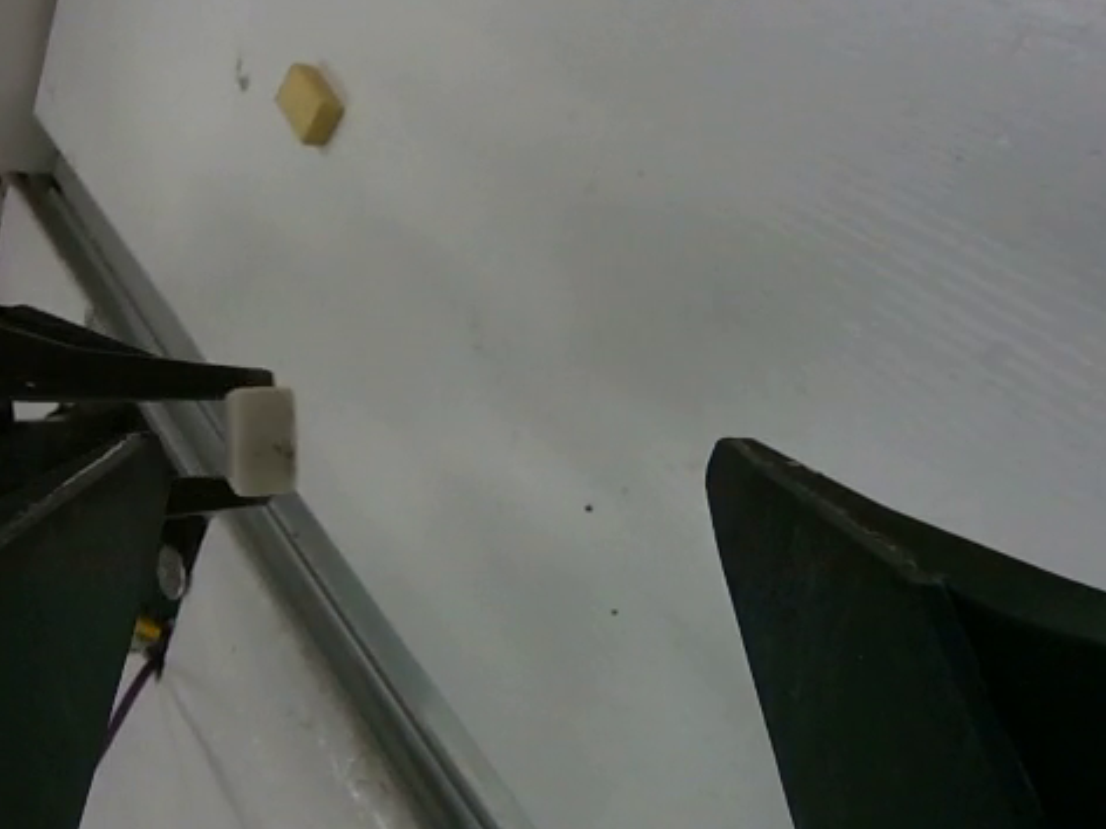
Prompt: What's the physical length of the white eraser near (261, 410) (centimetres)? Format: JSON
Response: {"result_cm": 2.1}

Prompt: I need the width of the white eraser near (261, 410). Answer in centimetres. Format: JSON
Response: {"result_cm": 1.2}

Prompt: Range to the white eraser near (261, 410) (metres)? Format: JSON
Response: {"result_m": 0.179}

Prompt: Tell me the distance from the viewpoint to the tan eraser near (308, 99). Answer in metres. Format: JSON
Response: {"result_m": 0.401}

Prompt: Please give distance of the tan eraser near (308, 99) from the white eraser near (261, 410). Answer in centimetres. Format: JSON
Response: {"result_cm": 25.1}

